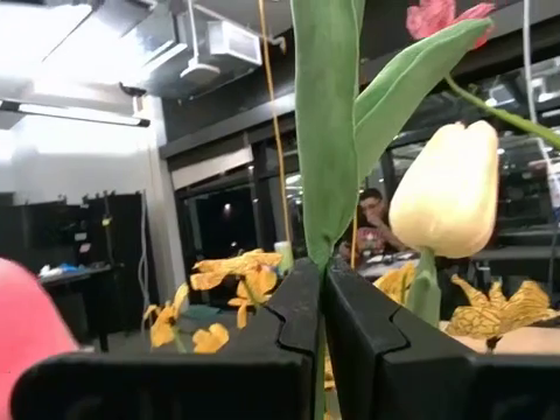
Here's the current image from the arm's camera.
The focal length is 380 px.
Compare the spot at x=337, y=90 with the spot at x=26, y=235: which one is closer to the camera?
The spot at x=337, y=90.
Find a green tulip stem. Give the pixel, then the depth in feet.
x=327, y=130, 0.3 ft
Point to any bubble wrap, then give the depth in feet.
Bubble wrap not found.
